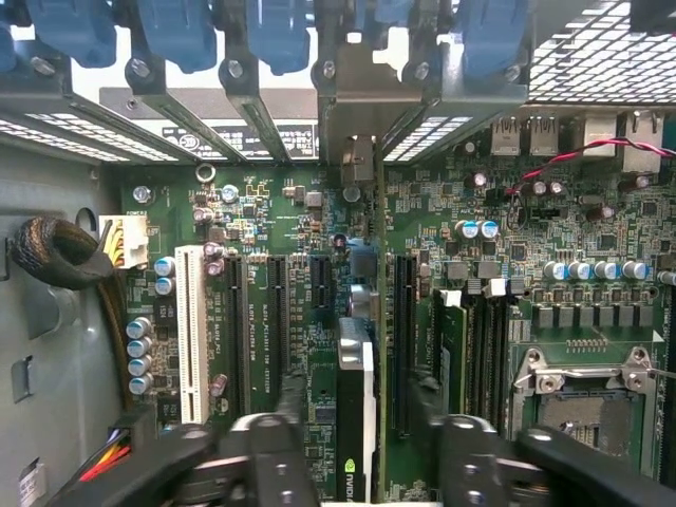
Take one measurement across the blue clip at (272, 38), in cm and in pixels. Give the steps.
True size ~ 1.2 cm
Edge pixels: (247, 38), (308, 38)
Apparent size = 308 - 247 = 61 px
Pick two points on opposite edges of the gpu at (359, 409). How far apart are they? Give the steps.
True size ~ 1.3 cm
Edge pixels: (336, 409), (376, 409)
Apparent size = 376 - 336 = 40 px
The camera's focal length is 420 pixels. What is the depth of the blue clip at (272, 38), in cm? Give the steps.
Distance from the camera = focal length * true size / apparent size = 420 * 1.2 / 61 = 8.3 cm
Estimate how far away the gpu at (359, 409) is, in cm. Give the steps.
Distance from the camera = focal length * true size / apparent size = 420 * 1.3 / 40 = 13.7 cm
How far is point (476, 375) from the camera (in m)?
0.21
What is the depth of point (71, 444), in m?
0.17
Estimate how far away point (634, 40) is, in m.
0.11
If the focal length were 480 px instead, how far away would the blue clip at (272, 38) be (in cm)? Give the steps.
Distance from the camera = focal length * true size / apparent size = 480 * 1.2 / 61 = 9.4 cm
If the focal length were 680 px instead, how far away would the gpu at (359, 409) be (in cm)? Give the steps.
Distance from the camera = focal length * true size / apparent size = 680 * 1.3 / 40 = 22.1 cm
